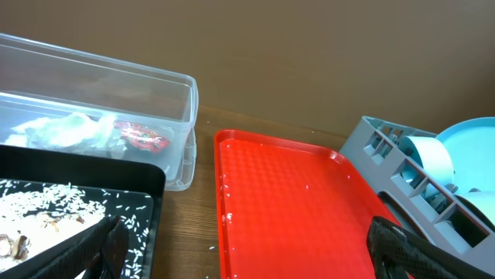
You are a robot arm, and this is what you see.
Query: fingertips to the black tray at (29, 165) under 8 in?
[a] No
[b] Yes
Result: a
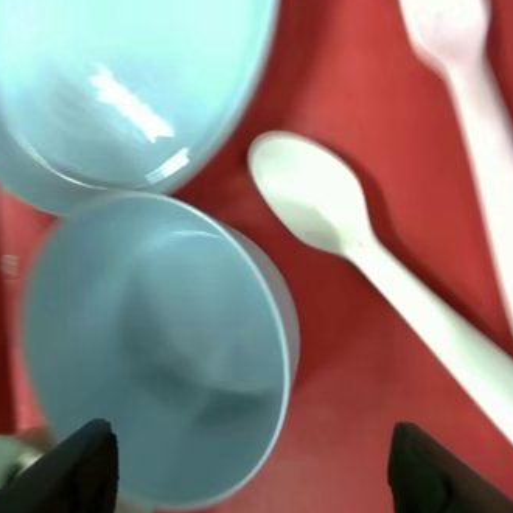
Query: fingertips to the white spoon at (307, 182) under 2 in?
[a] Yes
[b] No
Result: b
